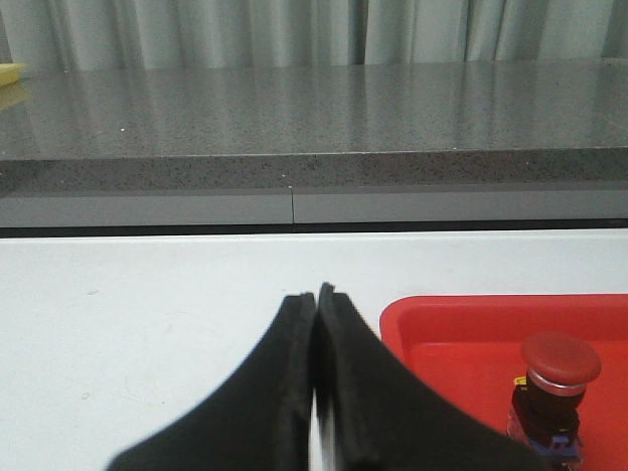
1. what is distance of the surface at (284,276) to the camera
48.8 centimetres.
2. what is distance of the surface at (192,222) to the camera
58.0 centimetres.
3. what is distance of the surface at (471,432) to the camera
6.4 centimetres.
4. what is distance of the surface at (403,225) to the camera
57.0 centimetres.
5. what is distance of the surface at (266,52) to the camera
110.2 centimetres.
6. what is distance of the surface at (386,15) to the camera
105.5 centimetres.
